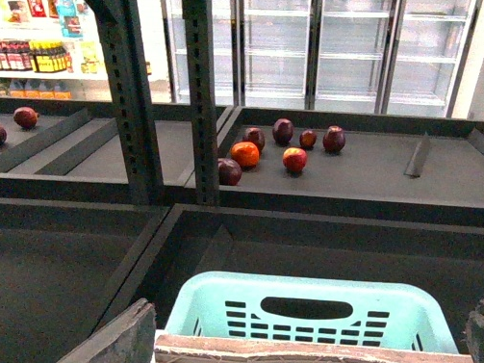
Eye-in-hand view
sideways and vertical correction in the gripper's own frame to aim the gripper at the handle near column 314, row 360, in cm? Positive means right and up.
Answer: (+1.2, -10.6)
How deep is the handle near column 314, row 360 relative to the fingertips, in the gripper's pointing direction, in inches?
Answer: 2.8
